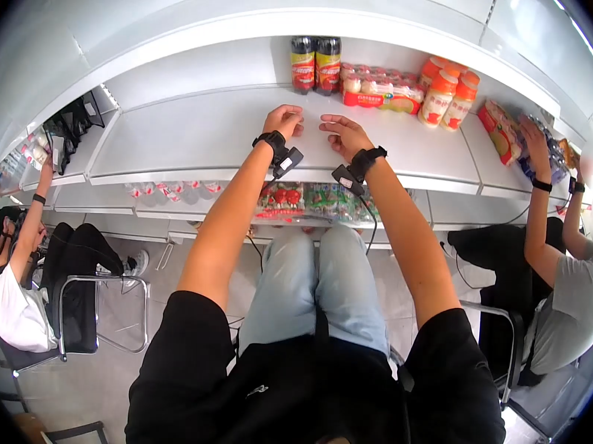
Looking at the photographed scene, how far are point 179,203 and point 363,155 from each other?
70.4cm

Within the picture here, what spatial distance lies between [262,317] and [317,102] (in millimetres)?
590

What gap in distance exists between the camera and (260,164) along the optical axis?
39.0cm

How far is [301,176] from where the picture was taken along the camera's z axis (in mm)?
470

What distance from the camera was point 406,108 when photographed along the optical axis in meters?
0.51

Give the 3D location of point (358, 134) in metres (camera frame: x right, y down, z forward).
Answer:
(0.119, -0.169, 0.405)

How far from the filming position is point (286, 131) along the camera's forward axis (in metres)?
0.43

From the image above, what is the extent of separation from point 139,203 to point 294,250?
0.68 metres

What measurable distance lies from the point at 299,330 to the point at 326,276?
17.3 cm

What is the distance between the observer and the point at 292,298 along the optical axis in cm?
54.4

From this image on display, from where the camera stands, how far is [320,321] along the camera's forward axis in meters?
0.51

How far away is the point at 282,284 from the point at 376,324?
27.0 centimetres

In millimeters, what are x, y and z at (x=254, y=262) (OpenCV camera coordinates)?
(-210, 205, 1118)

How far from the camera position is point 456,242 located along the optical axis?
82.6cm

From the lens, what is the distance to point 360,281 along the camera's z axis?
0.56 m

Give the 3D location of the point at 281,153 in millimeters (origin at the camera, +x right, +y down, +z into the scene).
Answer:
(-30, -136, 438)

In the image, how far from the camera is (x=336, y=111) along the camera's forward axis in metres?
0.57

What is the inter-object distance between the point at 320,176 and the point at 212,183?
356mm
